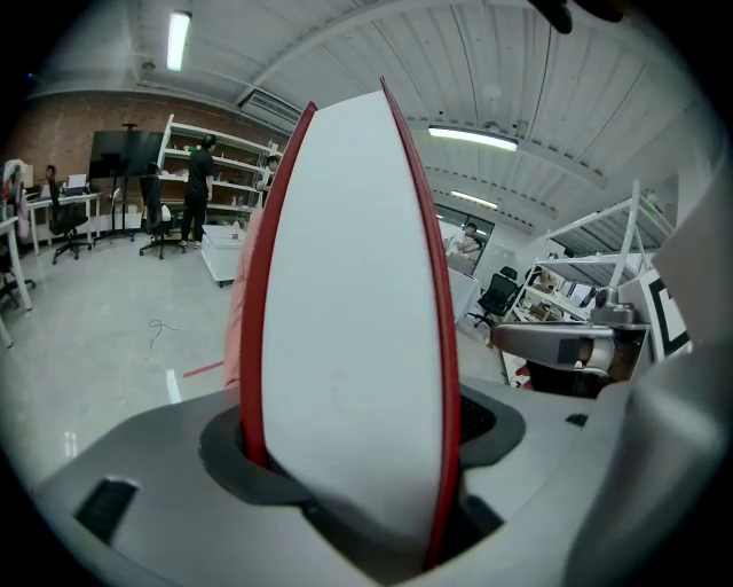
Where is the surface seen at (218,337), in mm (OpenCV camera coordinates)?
(-1018, 309, 953)

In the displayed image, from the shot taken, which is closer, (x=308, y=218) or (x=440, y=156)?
(x=308, y=218)

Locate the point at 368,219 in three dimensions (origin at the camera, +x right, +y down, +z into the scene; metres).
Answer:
(0.001, -0.036, 0.081)

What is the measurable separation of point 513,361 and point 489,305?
1459 millimetres

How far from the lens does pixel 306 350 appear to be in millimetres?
67

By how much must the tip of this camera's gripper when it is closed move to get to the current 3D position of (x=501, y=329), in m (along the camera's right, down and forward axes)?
(0.112, -0.020, 0.021)

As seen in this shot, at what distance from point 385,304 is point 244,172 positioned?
14.530ft

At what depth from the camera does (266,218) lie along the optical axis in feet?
0.26

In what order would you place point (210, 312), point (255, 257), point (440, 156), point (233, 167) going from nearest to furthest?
point (255, 257)
point (210, 312)
point (233, 167)
point (440, 156)

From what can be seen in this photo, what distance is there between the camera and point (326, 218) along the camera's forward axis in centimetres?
8.1

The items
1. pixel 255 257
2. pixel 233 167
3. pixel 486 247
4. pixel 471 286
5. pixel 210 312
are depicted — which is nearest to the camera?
pixel 255 257

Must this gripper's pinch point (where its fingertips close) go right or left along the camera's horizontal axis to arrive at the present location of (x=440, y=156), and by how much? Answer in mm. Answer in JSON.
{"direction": "right", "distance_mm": 1580}

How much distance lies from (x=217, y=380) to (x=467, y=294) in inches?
105.77

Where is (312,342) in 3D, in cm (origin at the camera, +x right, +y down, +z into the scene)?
(-2.2, 2.0, 6.8)

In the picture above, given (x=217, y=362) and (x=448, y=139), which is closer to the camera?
(x=217, y=362)

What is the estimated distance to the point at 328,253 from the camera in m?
0.08

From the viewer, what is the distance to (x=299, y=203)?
0.272 feet

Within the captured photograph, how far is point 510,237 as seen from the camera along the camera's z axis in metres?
4.13

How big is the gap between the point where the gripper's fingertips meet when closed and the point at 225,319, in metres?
1.51

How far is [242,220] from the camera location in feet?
9.79

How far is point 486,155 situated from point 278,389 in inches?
154.69

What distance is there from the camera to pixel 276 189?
8.3 cm

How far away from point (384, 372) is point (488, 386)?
0.06m

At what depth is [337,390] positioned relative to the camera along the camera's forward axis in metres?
0.06

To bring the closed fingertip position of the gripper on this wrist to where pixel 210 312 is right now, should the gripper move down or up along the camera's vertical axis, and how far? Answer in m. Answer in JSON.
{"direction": "down", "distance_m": 0.105}

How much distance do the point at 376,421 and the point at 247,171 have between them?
14.746 feet

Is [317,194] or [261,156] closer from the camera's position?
[317,194]
